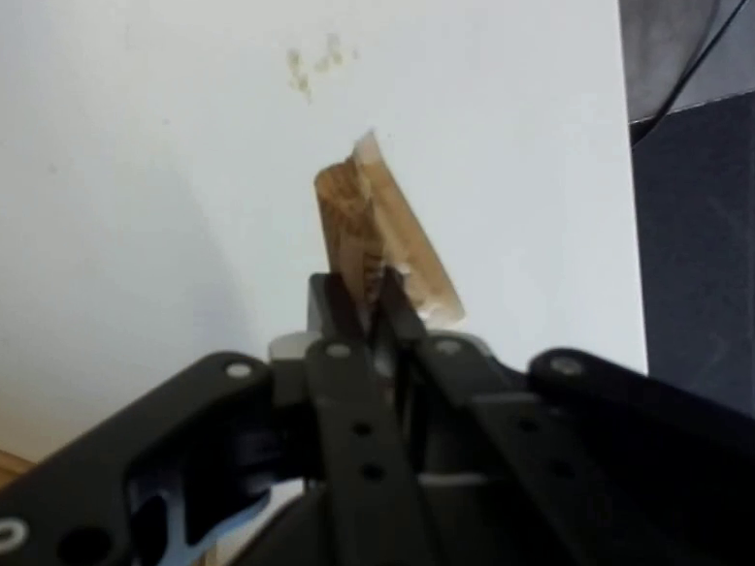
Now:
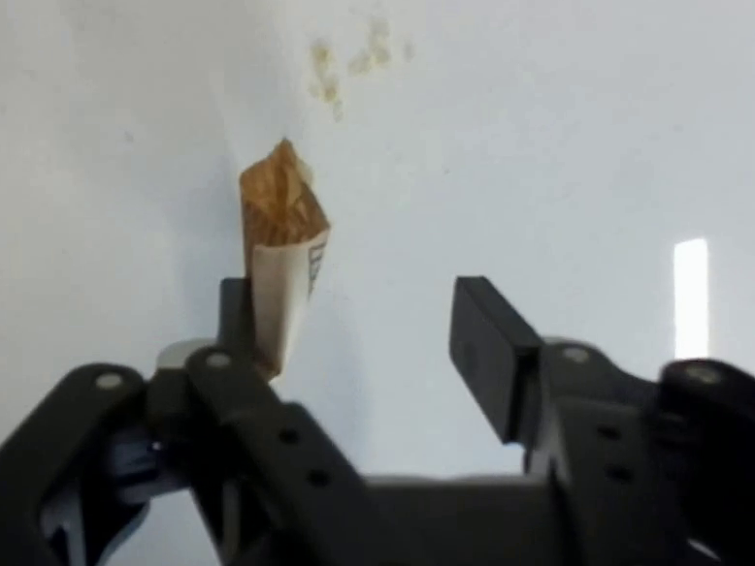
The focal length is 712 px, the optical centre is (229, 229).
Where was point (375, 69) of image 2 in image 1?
[332, 67]
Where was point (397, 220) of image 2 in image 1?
hidden
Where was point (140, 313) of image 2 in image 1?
[181, 241]
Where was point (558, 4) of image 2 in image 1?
[458, 17]
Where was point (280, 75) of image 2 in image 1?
[268, 74]
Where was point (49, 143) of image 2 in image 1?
[112, 128]
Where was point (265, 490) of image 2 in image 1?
on the gripper
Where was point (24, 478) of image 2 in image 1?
on the gripper
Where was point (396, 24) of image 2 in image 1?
[345, 36]
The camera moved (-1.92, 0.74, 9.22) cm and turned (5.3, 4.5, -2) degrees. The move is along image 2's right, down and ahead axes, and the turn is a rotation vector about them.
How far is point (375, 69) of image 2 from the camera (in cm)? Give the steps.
Same point in image 1: (332, 67)
Lens distortion: small
Without the rotation = (332, 67) rotated by (-5.3, -4.5, 2) degrees = (279, 139)
Parallax in x = 279 - 375 = -96 px
Pixels from centre = 279 - 229 = 50 px
Depth = (focal length * move right - pixels from centre * move ahead) / parallax = (712 * (-1.92) - 50 * 9.22) / (-96) = (-1367.04 - 461) / (-96) = -1828.04 / (-96) = 19.0 cm
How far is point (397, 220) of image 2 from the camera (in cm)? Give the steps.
Same point in image 1: hidden, so can't triangulate
Depth: about 21.1 cm
